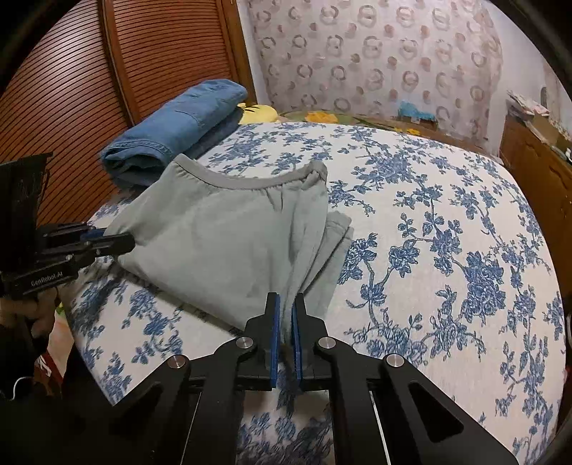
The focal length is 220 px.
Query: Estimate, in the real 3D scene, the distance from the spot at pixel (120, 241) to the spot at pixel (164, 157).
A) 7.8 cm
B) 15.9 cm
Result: B
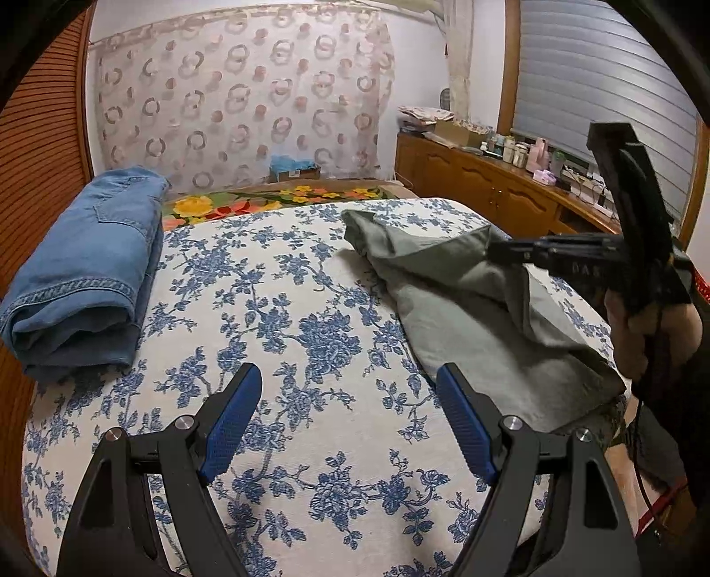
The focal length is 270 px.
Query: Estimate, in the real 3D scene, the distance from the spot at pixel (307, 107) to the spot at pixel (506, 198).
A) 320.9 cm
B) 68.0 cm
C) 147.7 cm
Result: C
